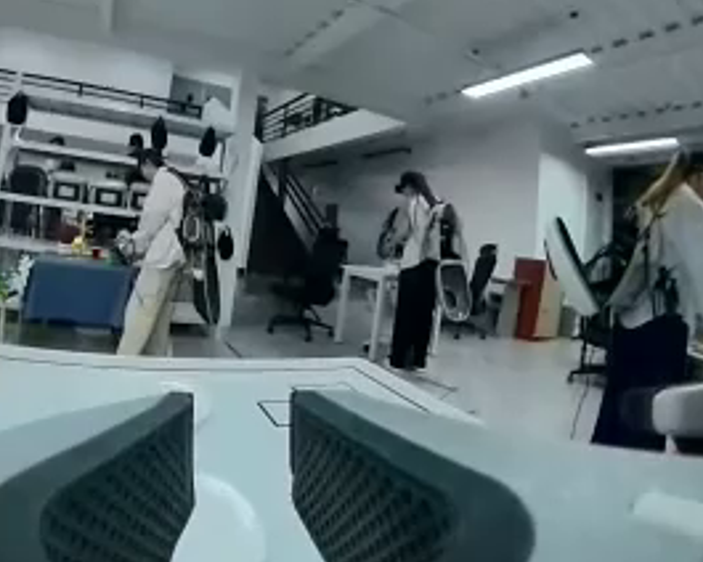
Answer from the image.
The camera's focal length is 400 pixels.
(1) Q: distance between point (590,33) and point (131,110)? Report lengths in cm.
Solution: 396.2 cm
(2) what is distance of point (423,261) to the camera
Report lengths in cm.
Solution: 324.9 cm
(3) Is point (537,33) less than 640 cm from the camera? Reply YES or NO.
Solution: YES
